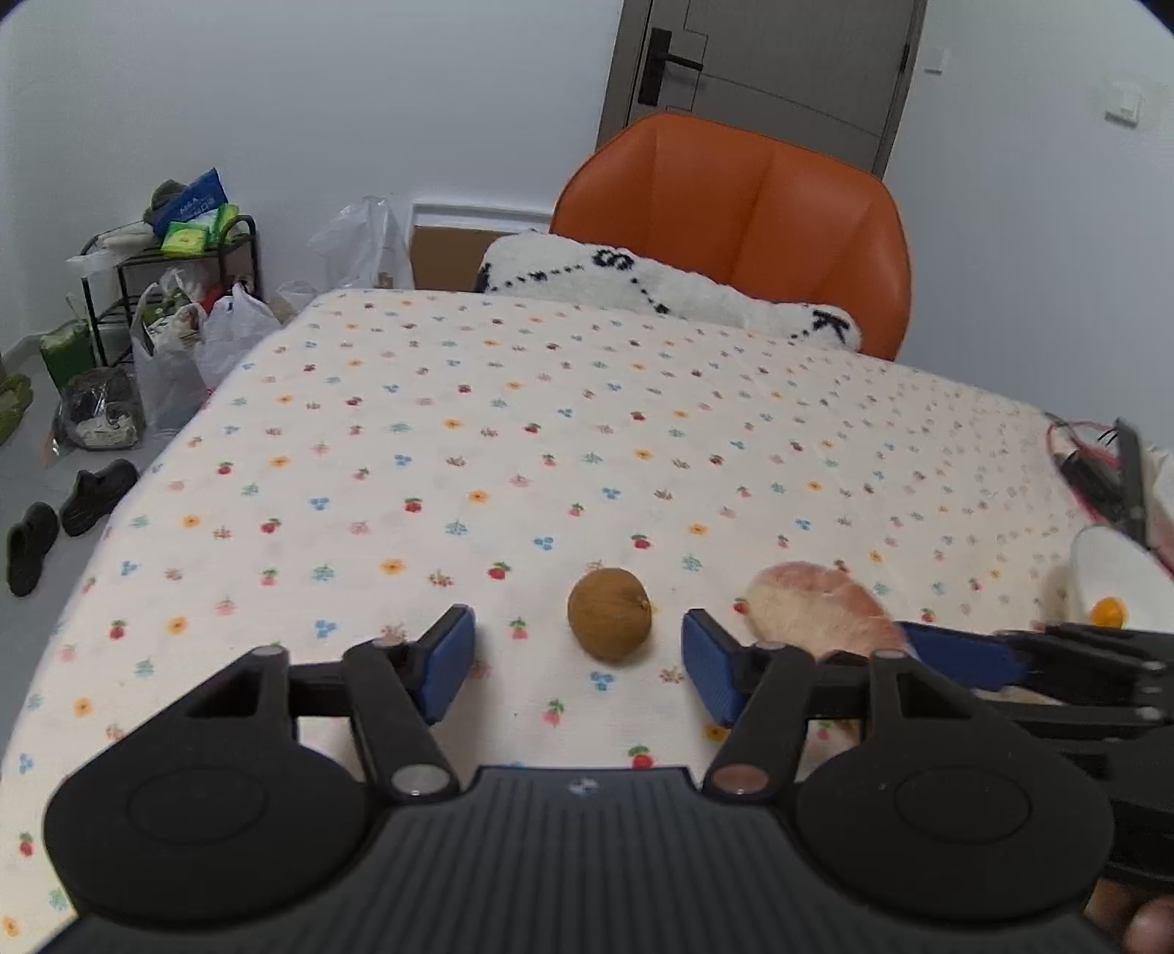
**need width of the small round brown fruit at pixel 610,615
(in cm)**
2.5 centimetres

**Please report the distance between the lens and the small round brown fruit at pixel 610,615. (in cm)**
15.7 centimetres

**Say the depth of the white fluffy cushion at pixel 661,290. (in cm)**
61.1 centimetres

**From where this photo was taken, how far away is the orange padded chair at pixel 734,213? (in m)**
0.655 metres

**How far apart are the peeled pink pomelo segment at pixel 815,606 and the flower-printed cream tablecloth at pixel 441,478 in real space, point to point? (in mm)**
150 millimetres

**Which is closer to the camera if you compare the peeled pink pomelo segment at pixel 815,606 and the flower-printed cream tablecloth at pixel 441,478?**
The peeled pink pomelo segment

